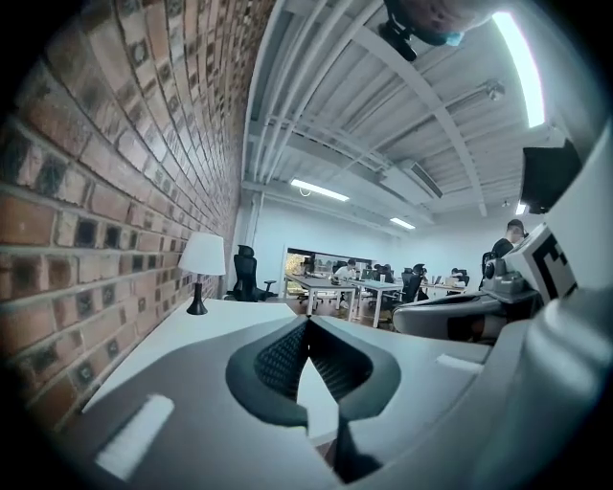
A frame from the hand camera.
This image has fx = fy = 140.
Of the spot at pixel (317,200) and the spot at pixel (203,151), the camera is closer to the spot at pixel (203,151).
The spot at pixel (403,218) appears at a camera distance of three thousand nine hundred sixty-seven millimetres.
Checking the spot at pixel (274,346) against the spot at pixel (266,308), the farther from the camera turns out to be the spot at pixel (266,308).
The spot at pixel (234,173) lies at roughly one thousand five hundred forty-two millimetres from the camera.
